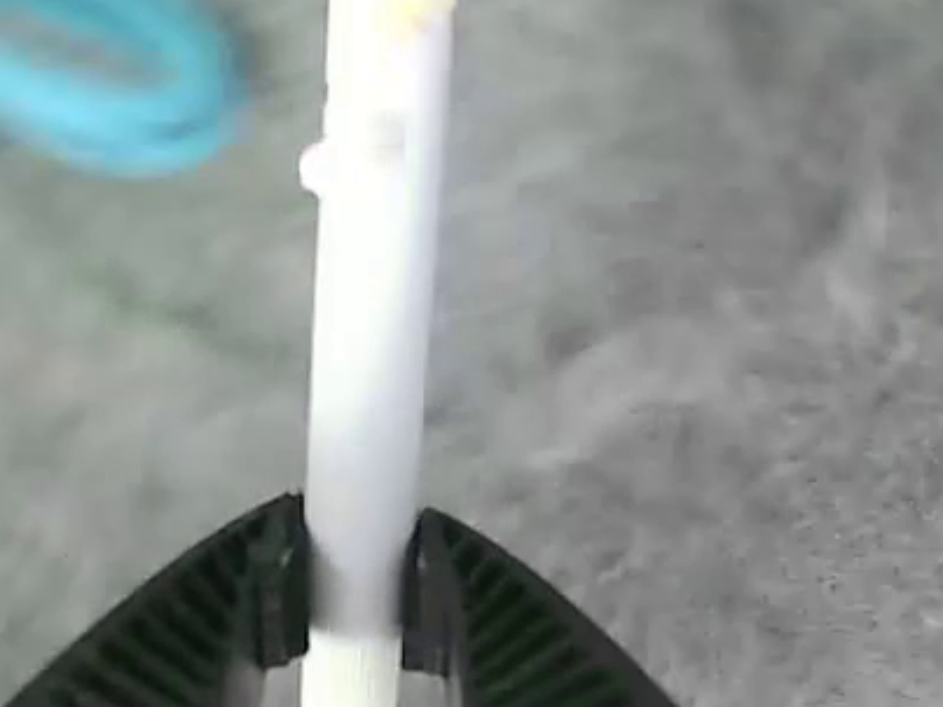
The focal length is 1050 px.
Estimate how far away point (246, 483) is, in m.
0.218
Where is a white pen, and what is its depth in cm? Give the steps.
Position in the image: (384, 230)
Edges: (317, 271), (434, 280)
Apparent size = sqrt((434 - 317)**2 + (280 - 271)**2) = 117 px
Physical size ~ 1.3 cm
Depth = focal length * physical size / apparent size = 1050 * 1.3 / 117 = 11.7 cm
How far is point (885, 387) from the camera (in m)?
0.203
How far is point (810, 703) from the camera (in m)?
0.243
